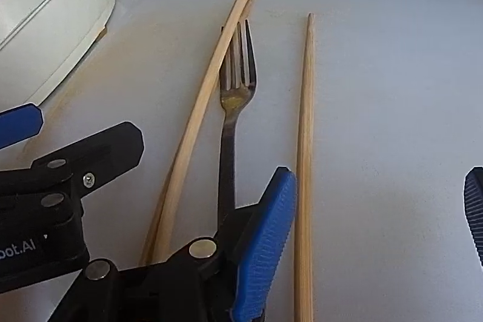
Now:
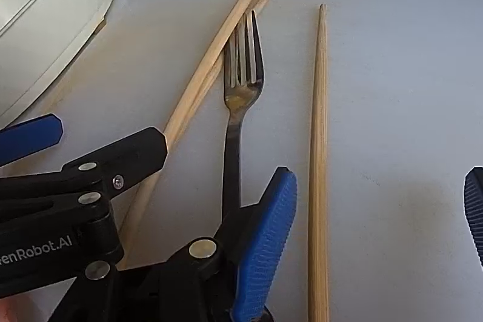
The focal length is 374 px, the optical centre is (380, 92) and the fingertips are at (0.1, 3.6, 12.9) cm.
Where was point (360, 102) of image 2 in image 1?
[345, 103]
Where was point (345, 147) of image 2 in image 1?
[331, 145]
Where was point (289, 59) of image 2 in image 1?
[281, 64]
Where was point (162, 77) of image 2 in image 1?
[163, 82]
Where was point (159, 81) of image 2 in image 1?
[160, 84]
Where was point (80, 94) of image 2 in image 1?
[86, 97]
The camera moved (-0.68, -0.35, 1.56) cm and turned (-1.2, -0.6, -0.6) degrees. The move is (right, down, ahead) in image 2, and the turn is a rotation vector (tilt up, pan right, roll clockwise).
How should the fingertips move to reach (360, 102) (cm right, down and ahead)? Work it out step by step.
In image 1: (345, 103)
Lens distortion: too large to triangulate
Estimated depth ~ 17.1 cm
Right of the camera = (x - centre x) * depth / focal length = (360 - 380) * 17.1 / 374 = -0.9 cm
Down from the camera = (y - centre y) * depth / focal length = (102 - 92) * 17.1 / 374 = 0.5 cm
Offset = (right, down, depth) - fingertips = (-0.9, 0.5, 17.1) - (0.1, 3.6, 12.9) = (-1.0, -3.1, 4.2) cm
Would closing now pinch that exact spot? no
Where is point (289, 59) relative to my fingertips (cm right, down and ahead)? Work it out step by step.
In image 1: (281, 64)
Lens distortion: small
Corrected for the turn = (281, 64) rotated by (1.2, 0.6, 0.6) degrees = (285, 55)
Parallax in x = 285 - 289 = -4 px, too small to triangulate
Estimated depth ~ 19.5 cm
Right of the camera ~ -4.9 cm
Down from the camera ~ -1.8 cm
Offset = (right, down, depth) - fingertips = (-4.9, -1.8, 19.5) - (0.1, 3.6, 12.9) = (-5.0, -5.4, 6.6) cm
Would closing now pinch that exact spot? no
